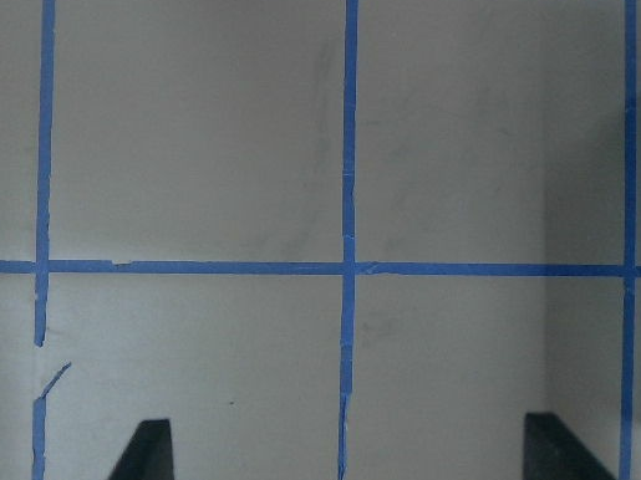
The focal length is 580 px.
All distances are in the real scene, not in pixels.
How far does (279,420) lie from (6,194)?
0.284 metres

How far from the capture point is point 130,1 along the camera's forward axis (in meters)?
0.454

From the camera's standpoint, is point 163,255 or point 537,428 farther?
point 163,255

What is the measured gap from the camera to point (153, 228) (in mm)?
462

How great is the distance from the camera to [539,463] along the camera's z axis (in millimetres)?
139

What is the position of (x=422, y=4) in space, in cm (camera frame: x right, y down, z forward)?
(8.4, -19.4, 47.3)

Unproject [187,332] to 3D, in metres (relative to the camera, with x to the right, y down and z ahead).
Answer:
(-0.107, 0.075, 0.467)

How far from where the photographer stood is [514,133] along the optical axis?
0.483m

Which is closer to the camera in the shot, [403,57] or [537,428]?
[537,428]

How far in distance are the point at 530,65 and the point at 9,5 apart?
0.426m

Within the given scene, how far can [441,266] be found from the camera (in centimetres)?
48.2

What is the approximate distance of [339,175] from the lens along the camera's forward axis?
1.549 feet

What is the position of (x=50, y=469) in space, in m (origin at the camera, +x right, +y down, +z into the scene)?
(-0.217, 0.184, 0.462)

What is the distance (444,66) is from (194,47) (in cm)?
20.5

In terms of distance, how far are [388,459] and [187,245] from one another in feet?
0.790

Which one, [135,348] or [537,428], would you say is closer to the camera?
[537,428]

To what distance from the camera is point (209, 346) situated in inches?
18.45

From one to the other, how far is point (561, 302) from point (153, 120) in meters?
0.368

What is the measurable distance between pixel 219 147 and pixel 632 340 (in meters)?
0.380

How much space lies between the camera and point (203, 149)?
18.20 inches

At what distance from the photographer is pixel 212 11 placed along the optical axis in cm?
45.9
